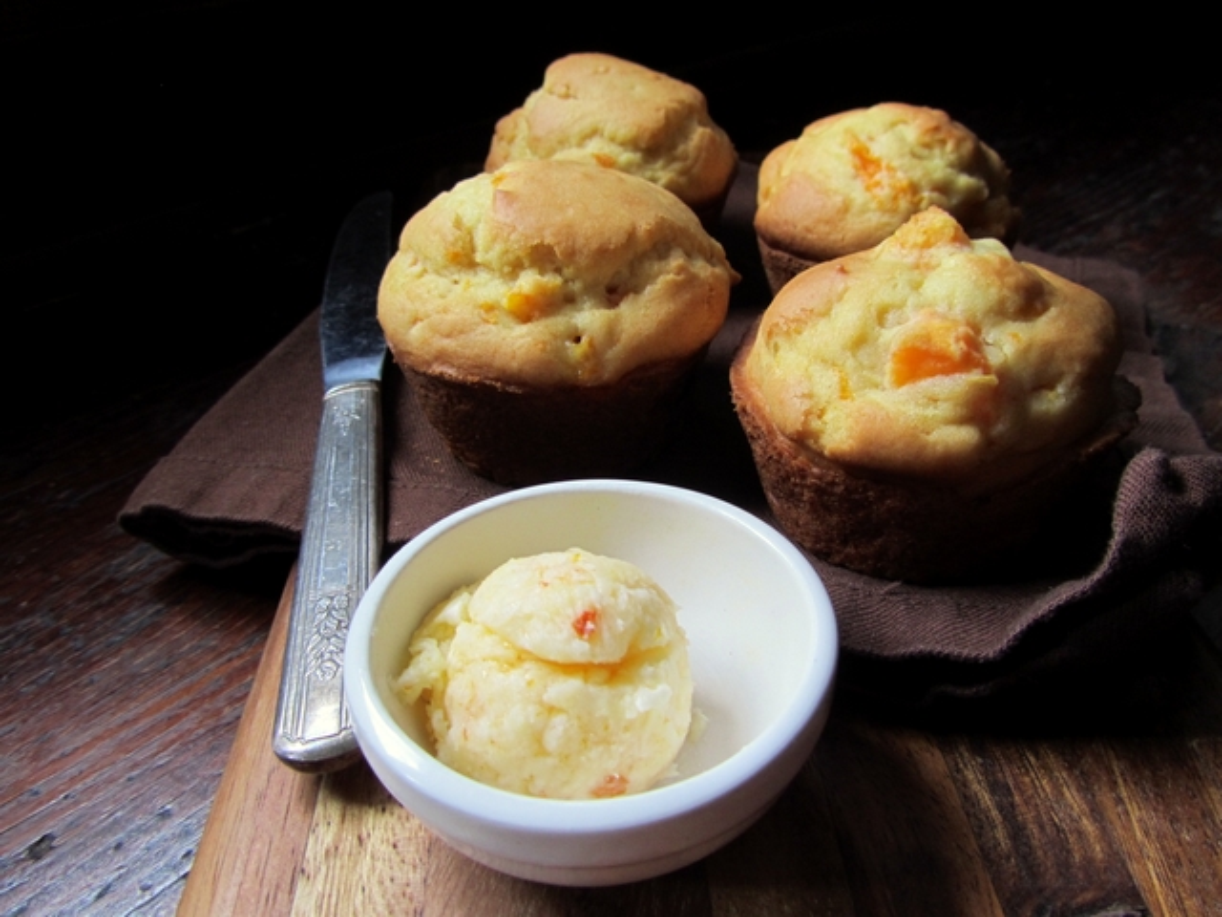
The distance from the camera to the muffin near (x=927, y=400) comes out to 0.316 meters.
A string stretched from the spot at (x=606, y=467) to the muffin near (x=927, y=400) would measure 0.092 meters.
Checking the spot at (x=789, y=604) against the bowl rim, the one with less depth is the bowl rim.
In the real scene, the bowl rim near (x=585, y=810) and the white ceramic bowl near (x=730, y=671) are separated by 0.059 meters, point to point.
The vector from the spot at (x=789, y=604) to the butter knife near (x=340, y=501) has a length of 0.112 meters.
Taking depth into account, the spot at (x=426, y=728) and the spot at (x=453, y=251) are 0.124 meters apart.
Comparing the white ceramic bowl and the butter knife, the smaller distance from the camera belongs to the white ceramic bowl.
